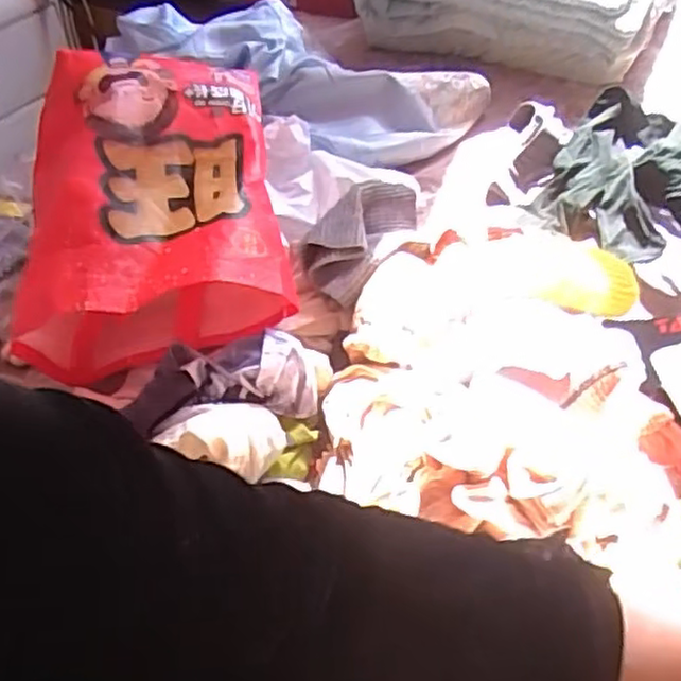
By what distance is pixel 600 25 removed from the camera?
103.4 centimetres

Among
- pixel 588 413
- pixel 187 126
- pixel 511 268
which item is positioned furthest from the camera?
pixel 187 126

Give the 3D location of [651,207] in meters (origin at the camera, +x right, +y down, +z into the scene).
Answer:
(0.368, -0.159, 0.872)

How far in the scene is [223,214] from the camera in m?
0.68

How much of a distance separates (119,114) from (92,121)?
27mm

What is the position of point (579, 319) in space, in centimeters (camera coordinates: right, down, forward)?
(21.6, -2.1, 67.4)

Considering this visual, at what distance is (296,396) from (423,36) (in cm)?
76.3

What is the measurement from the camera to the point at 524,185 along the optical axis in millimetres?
941

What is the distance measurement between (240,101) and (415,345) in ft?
1.07

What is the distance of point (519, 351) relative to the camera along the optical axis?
0.64m

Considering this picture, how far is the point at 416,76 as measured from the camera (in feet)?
3.46

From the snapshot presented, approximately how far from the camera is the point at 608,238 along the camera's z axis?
860mm

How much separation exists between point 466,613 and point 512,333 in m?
0.33

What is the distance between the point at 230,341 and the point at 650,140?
61.5cm

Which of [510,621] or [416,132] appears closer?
[510,621]

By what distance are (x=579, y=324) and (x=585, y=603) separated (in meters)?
0.36

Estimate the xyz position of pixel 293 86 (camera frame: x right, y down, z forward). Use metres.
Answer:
(-0.064, -0.354, 1.026)

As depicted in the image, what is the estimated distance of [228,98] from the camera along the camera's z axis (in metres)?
0.77

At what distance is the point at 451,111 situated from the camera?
3.419 feet

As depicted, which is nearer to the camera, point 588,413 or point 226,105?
point 588,413

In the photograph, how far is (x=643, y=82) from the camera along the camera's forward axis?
115.1cm

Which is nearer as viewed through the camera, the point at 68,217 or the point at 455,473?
the point at 455,473

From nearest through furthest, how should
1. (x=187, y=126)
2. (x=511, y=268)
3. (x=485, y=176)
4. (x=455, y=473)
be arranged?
(x=455, y=473), (x=511, y=268), (x=187, y=126), (x=485, y=176)
